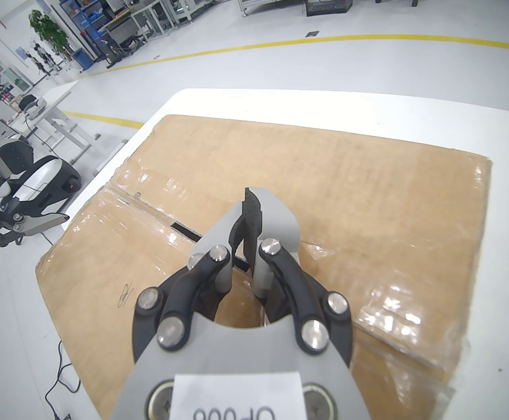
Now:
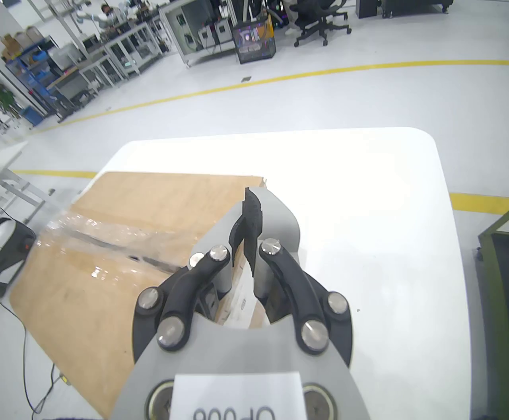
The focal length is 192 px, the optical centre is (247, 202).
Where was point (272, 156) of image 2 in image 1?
[385, 128]
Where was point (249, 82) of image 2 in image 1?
[315, 37]
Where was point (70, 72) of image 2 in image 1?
[122, 15]
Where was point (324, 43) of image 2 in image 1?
[413, 4]
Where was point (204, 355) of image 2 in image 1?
on the gripper
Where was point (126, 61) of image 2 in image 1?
[179, 6]
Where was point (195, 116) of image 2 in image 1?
[247, 72]
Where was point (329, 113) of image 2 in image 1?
[411, 87]
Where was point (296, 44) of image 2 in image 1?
[377, 1]
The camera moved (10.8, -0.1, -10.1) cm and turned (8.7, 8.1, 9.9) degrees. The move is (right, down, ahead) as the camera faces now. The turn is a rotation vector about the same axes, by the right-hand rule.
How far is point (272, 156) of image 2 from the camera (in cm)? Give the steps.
Match in image 1: (385, 128)
Lens distortion: too large to triangulate
Depth by eye ≈ 46.1 cm
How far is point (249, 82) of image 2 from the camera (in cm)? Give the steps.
Match in image 1: (315, 37)
Lens distortion: too large to triangulate
Depth by eye ≈ 215.7 cm
